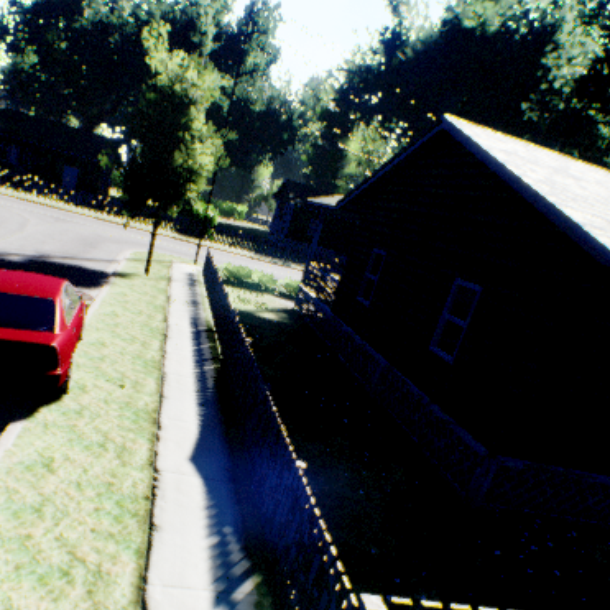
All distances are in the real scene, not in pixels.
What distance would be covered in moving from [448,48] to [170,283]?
2393 inches

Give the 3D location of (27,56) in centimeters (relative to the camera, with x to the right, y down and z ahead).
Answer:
(-3648, -3166, 7040)

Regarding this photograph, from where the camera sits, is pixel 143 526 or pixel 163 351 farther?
pixel 163 351

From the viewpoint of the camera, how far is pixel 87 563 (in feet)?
16.1

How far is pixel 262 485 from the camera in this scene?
22.9ft

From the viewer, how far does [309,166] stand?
8385 centimetres

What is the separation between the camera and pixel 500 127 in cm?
6573

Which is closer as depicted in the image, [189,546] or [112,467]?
[189,546]

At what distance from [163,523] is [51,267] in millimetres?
14328

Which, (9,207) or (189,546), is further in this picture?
(9,207)

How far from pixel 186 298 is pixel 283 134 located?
143 feet

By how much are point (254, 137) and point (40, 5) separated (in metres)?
30.9

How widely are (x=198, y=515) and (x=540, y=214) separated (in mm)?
7436

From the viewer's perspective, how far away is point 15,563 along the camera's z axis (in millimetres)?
4607

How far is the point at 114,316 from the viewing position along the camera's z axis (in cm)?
1378

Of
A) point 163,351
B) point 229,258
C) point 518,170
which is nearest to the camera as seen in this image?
point 518,170

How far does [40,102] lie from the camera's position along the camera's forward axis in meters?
73.1

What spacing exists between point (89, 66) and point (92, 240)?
41420 millimetres

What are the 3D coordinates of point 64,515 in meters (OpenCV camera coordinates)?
(-2.75, 2.40, 5.50)

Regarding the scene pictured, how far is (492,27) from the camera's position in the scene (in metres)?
69.4

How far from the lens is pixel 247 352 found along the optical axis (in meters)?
10.1

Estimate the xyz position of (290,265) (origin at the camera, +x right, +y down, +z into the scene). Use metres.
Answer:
(-1.32, -2.63, 39.65)

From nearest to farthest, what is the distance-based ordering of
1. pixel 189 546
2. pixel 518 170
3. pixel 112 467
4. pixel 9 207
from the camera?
pixel 189 546
pixel 112 467
pixel 518 170
pixel 9 207
